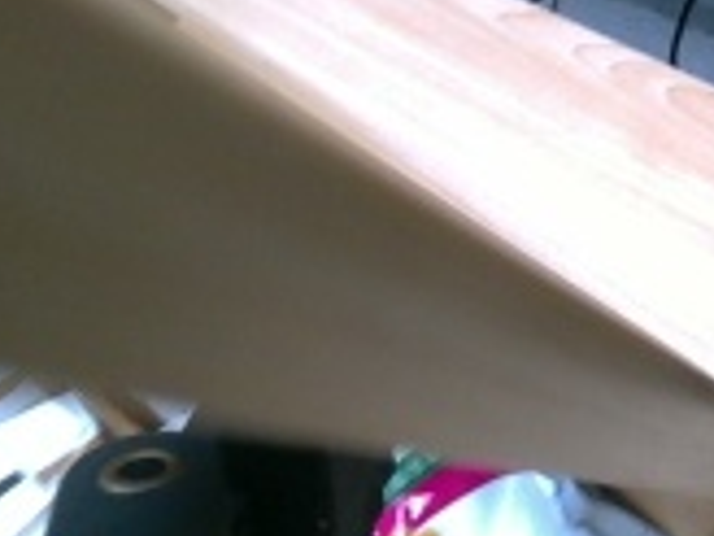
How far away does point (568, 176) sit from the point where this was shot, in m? 0.349 m
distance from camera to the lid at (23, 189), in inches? 1.8 in
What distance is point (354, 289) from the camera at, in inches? 2.4 in
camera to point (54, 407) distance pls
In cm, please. 23.3 cm
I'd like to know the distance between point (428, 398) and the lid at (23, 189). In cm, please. 3.5 cm
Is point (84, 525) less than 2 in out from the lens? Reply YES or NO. NO
